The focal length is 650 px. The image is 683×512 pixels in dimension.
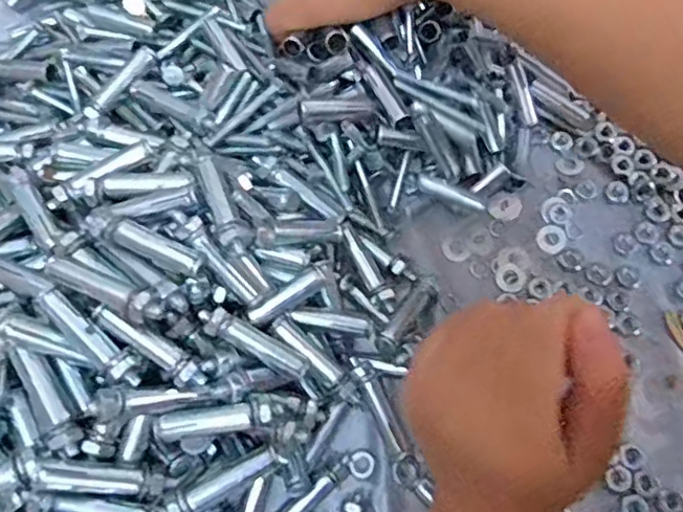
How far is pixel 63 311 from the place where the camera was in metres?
0.287

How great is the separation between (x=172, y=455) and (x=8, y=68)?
0.255 meters

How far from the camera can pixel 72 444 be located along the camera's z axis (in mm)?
283

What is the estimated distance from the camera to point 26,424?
299mm

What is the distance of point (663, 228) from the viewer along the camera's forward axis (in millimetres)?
363

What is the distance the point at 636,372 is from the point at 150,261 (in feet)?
0.833

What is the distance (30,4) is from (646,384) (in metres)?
0.437

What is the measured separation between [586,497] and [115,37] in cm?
35.7

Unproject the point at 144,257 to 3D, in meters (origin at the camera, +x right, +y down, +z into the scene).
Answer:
(-0.088, 0.000, 0.302)

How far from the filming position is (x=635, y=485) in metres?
0.318

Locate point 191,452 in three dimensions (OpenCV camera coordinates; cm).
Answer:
(-6.6, 8.8, 30.2)

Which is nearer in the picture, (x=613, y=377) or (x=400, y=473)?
(x=613, y=377)

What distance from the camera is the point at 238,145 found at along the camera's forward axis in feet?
1.172

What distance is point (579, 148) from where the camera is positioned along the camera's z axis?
0.385 metres

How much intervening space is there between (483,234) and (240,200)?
0.141 meters

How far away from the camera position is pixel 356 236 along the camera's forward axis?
35.6cm

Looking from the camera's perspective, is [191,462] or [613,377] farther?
[191,462]

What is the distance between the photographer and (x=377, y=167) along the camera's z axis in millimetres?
356

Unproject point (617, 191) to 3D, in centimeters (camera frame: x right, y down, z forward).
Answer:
(16.5, -3.9, 37.3)

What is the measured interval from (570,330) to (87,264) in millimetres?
208
